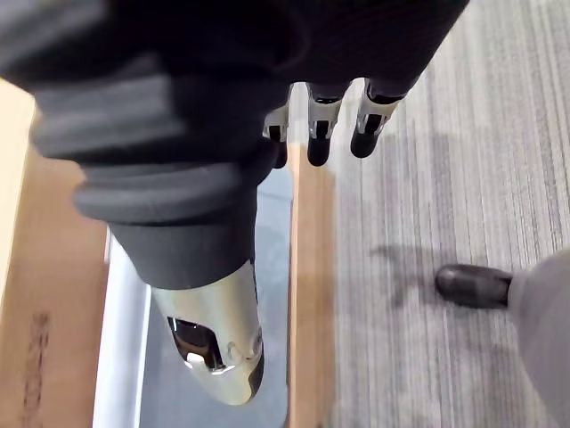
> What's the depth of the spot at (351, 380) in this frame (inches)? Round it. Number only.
23
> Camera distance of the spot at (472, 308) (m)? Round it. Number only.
0.49
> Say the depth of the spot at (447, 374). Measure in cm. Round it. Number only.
50
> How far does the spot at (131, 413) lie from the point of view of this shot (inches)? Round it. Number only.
8
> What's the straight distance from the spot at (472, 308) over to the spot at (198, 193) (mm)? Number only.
599
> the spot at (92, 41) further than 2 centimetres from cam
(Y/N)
Y
